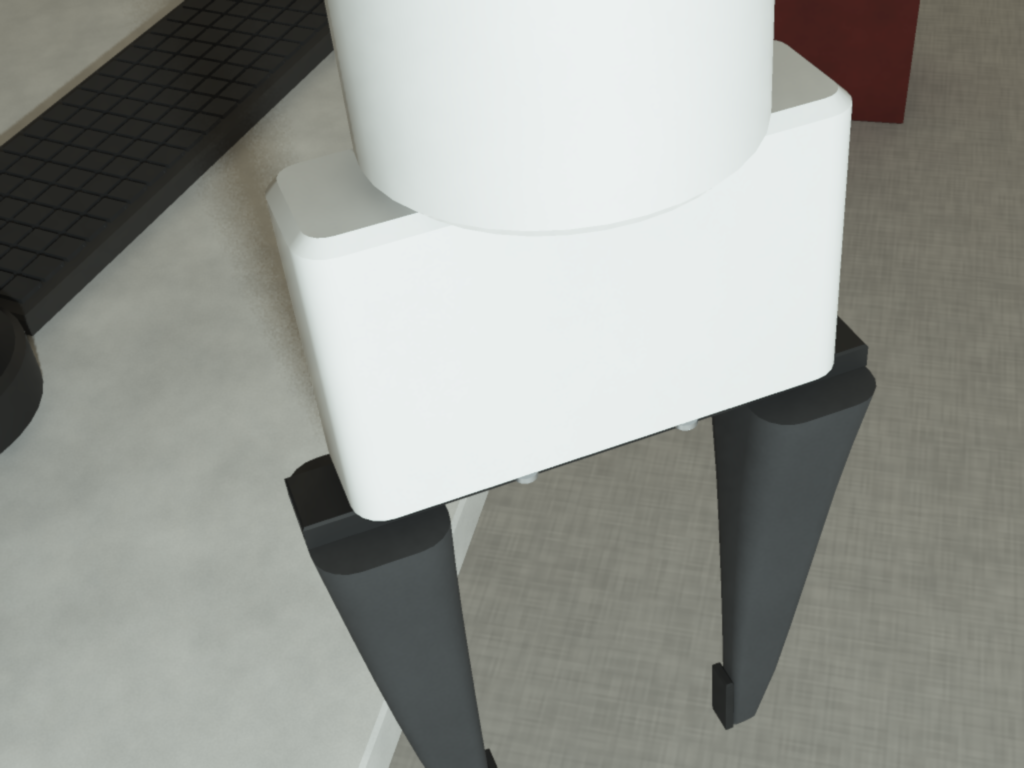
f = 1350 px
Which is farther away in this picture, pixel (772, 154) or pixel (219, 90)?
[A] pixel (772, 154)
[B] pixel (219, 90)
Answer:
[B]
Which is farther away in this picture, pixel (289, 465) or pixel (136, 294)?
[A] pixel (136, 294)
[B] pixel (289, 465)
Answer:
[A]
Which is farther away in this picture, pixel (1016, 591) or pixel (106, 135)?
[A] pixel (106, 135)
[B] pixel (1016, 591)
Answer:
[B]
